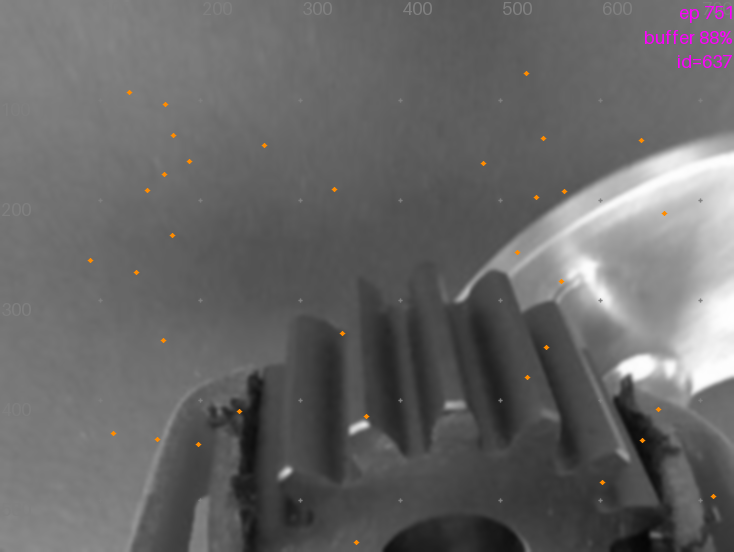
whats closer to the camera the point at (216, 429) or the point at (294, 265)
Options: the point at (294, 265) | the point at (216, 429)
the point at (216, 429)

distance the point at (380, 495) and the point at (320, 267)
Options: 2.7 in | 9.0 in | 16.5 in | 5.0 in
2.7 in

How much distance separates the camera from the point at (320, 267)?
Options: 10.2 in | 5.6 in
5.6 in

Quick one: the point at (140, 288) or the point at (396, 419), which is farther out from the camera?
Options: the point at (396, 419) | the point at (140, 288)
the point at (140, 288)

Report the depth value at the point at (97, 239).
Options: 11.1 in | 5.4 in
5.4 in

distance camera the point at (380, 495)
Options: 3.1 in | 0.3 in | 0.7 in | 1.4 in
3.1 in

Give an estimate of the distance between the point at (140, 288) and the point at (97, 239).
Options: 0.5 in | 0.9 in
0.5 in

